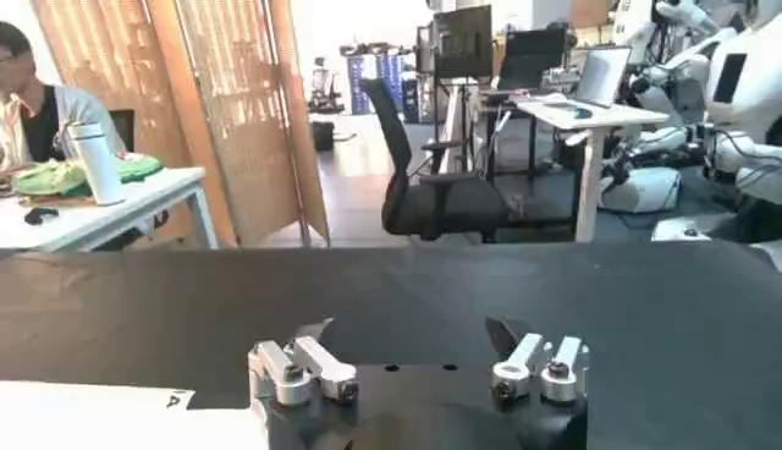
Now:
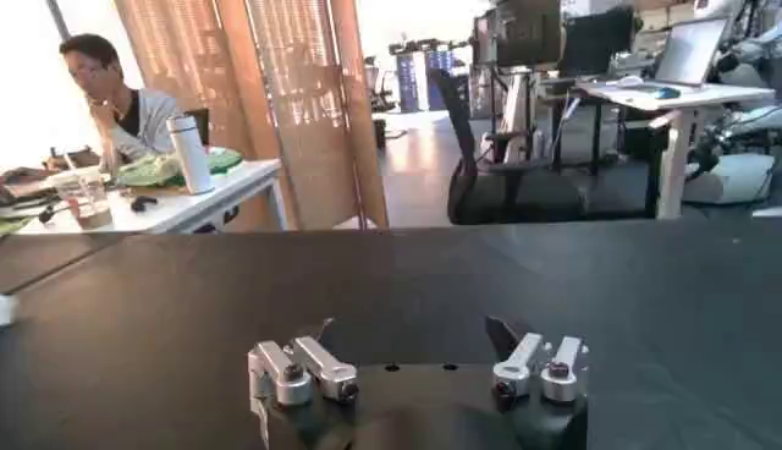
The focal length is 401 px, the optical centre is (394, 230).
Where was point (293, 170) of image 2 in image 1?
[230, 173]
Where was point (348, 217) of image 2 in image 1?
[290, 221]
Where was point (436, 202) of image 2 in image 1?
[380, 206]
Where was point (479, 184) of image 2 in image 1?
[411, 194]
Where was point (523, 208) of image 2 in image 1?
[453, 217]
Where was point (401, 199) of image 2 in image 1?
[347, 204]
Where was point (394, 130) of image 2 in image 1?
[343, 132]
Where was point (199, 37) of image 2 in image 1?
[126, 29]
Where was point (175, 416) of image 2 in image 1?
out of view
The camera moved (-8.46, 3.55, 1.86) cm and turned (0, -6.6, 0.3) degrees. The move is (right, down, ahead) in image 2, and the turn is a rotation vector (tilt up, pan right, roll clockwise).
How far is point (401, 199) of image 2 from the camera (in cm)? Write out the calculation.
Match in image 1: (347, 204)
Lens distortion: small
With the camera's turn undone = (347, 204) rotated by (0, 6.6, -0.3) degrees = (393, 204)
Shift in x = 393 - 401 = -8 px, too small to triangulate
Depth by eye ~ 342.7 cm
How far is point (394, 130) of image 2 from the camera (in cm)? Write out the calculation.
Match in image 1: (343, 132)
Lens distortion: small
With the camera's turn undone = (343, 132) rotated by (0, 6.6, -0.3) degrees = (389, 133)
Shift in x = 389 - 394 = -5 px, too small to triangulate
Depth by eye ~ 598.0 cm
